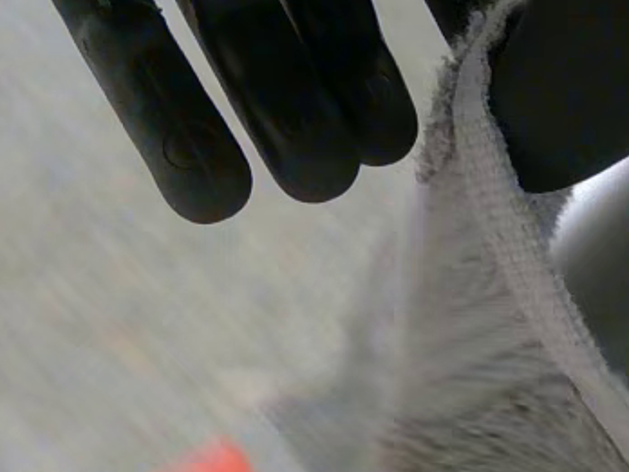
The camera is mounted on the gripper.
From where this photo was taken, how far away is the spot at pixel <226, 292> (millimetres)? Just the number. 626
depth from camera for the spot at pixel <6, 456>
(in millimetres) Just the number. 597
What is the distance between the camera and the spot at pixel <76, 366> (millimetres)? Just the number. 605
